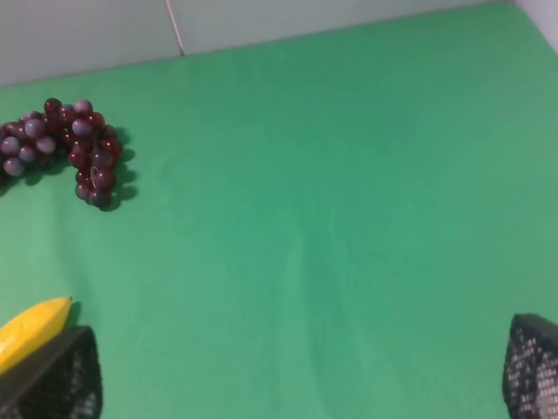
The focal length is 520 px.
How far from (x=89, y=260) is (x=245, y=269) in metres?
0.135

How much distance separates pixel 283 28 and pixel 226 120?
0.486ft

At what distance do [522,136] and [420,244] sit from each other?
0.515 ft

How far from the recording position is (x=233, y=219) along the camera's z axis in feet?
1.498

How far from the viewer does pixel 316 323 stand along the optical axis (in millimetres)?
383

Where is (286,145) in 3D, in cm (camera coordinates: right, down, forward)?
(0.9, -6.6, 51.0)

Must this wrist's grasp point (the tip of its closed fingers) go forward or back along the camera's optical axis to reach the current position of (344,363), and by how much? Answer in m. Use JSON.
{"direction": "forward", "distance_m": 0.241}

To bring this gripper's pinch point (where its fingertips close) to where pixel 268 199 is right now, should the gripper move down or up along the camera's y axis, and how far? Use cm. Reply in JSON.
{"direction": "up", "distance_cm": 4.3}

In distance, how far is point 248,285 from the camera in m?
0.411

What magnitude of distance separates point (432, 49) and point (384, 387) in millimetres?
390

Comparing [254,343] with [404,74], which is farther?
[404,74]

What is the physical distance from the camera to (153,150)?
1.724 ft

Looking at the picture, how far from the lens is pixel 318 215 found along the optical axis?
44.9cm

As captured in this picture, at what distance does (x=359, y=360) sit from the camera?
0.360 meters

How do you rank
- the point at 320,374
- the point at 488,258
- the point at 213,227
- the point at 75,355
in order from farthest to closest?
1. the point at 213,227
2. the point at 488,258
3. the point at 320,374
4. the point at 75,355

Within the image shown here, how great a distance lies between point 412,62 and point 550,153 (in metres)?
0.181

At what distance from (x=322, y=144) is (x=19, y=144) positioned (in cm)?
28.5

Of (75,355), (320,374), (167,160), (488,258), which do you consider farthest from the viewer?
(167,160)

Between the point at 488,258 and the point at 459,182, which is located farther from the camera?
the point at 459,182

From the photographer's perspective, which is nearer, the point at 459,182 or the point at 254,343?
the point at 254,343

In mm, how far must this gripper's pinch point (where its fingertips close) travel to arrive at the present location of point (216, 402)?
257

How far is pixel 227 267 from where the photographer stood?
16.71 inches

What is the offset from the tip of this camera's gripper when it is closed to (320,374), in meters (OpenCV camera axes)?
(0.025, 0.078, 0.238)

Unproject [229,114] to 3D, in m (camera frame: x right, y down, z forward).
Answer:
(-0.049, -0.103, 0.550)

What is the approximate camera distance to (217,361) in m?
0.372

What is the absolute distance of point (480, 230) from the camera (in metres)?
0.419

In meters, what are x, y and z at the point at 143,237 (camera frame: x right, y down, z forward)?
(-0.115, 0.021, 0.455)
